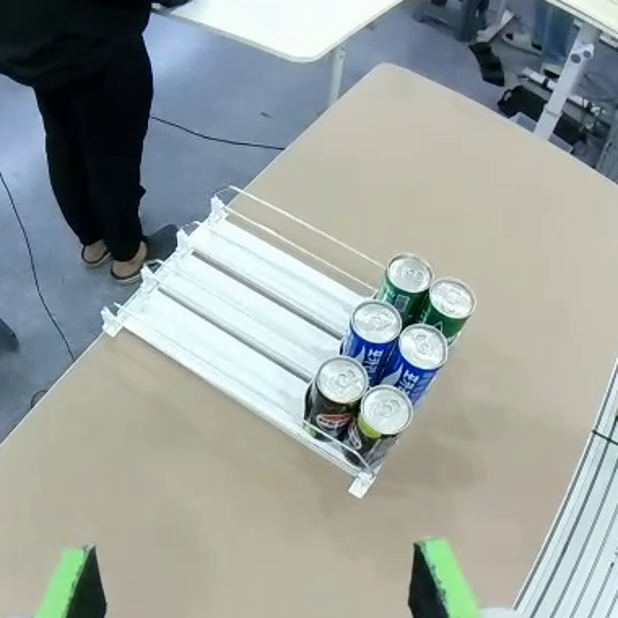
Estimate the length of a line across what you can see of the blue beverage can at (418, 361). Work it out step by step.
Physical size ≈ 4.7 cm
Edges: (396, 348), (436, 373)
Size in the image = √((436 − 396)² + (373 − 348)²) = 47 px
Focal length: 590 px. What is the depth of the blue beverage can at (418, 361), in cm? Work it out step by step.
Depth = focal length × physical size ÷ size in the image = 590 × 4.7 ÷ 47 = 59.0 cm
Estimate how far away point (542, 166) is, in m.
0.90
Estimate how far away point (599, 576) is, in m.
0.73
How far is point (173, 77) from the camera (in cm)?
232.5
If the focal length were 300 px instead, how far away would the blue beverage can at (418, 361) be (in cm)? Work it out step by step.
Depth = focal length × physical size ÷ size in the image = 300 × 4.7 ÷ 47 = 30.0 cm
